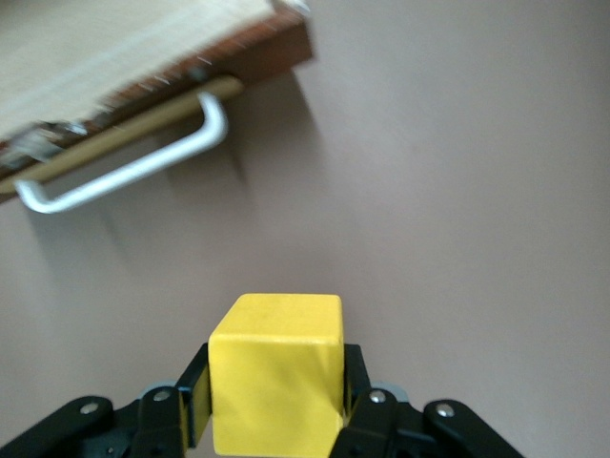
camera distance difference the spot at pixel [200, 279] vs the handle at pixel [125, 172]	14.9 centimetres
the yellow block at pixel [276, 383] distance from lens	12.9 centimetres
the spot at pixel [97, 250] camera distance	42.7 centimetres
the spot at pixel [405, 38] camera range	37.5 centimetres
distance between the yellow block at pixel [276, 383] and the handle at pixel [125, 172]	20.6 centimetres
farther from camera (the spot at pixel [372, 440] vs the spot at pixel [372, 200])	the spot at pixel [372, 200]
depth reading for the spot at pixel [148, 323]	42.5 centimetres
